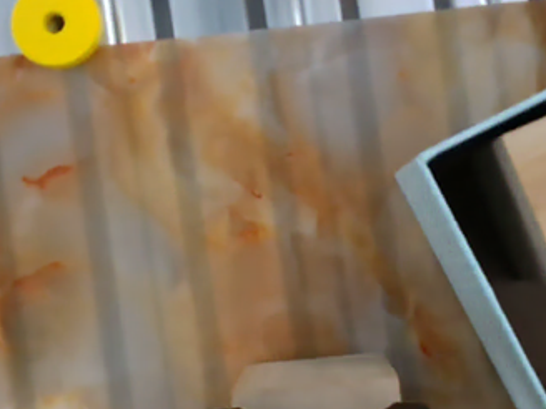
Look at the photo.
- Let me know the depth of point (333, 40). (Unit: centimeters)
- 31.9 centimetres
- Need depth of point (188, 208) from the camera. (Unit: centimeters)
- 31.9 centimetres
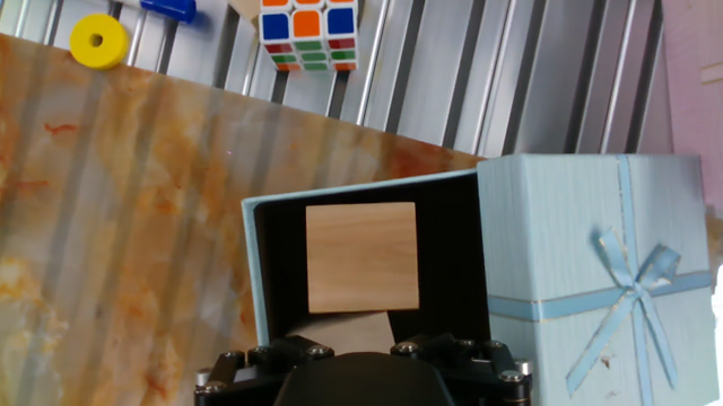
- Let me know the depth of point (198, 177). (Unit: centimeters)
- 33.9 centimetres
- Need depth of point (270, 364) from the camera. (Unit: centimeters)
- 15.6 centimetres
